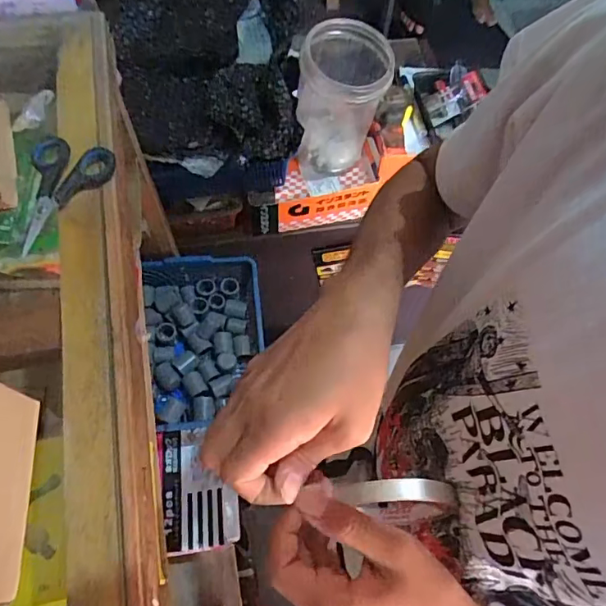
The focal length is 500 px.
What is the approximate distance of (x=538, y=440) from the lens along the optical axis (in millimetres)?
251

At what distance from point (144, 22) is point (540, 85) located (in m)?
0.766

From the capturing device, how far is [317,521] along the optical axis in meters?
0.286

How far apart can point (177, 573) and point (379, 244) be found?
661mm

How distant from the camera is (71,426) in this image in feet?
1.149

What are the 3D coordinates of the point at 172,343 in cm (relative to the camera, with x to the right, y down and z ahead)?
(-21.8, 6.8, 84.7)

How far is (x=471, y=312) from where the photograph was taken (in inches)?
12.49

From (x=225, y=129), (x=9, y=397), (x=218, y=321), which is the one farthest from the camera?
(x=218, y=321)

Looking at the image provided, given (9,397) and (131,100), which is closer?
(9,397)

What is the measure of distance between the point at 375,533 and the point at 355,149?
72.8 centimetres

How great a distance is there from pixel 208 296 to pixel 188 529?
376 mm

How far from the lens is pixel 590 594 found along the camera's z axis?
0.776 ft

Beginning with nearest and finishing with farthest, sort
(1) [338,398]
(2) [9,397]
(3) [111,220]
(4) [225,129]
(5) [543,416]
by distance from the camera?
(5) [543,416]
(1) [338,398]
(2) [9,397]
(3) [111,220]
(4) [225,129]

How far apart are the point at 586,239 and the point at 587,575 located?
0.532ft

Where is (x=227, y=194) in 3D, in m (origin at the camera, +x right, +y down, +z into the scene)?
(-0.125, -0.180, 0.848)

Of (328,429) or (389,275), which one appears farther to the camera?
(389,275)

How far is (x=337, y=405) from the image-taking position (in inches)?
10.99

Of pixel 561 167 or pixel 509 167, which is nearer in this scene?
pixel 561 167

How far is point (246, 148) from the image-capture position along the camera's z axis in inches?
29.00

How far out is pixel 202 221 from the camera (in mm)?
893

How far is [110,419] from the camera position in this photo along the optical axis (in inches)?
13.76

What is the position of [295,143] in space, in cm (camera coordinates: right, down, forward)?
(-1.0, -22.8, 73.0)

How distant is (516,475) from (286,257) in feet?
2.701
